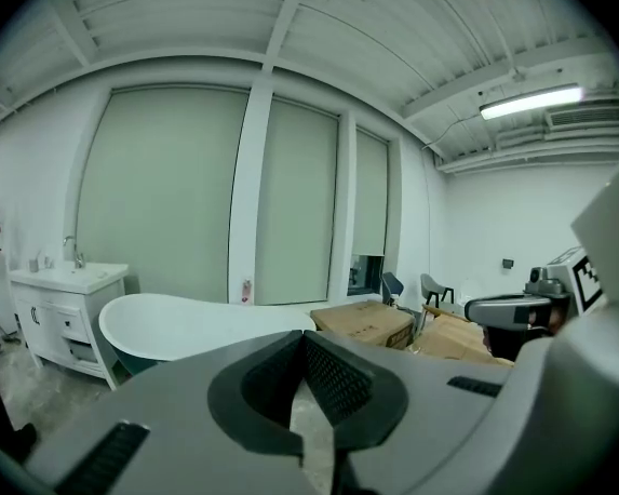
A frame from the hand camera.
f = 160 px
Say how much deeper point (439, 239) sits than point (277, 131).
about 1.04 m
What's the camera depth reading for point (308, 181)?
about 1.56 m
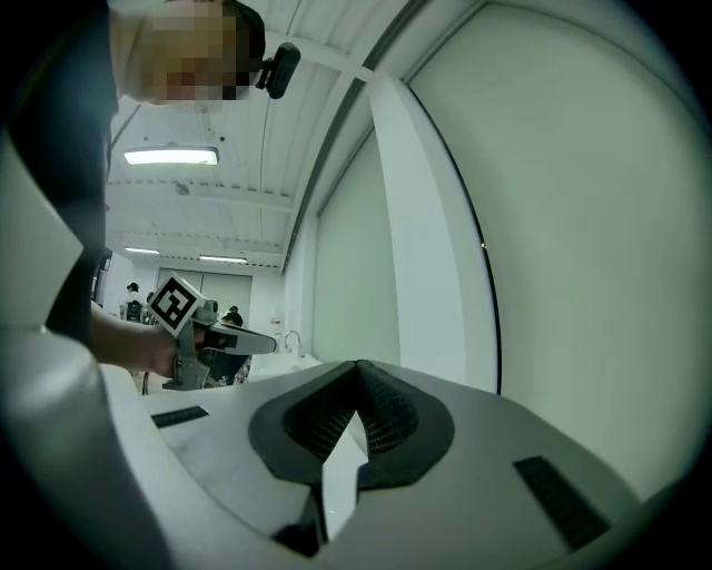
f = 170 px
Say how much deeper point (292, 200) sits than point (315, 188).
about 0.47 m
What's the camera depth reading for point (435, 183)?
about 0.39 m
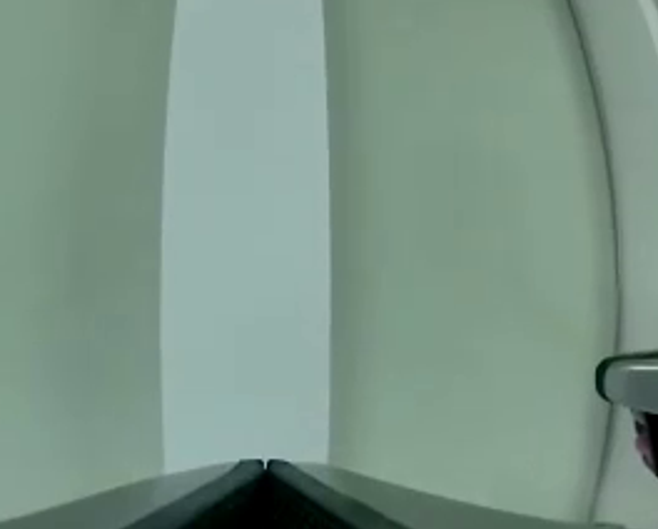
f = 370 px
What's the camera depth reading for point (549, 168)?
about 0.80 m
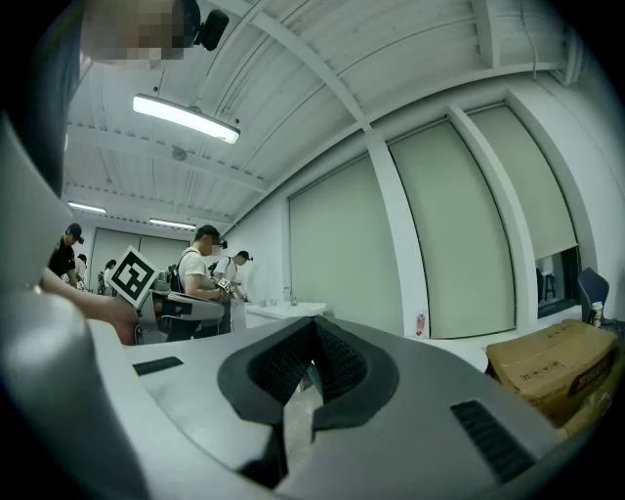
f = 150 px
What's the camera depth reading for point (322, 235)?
about 1.95 m
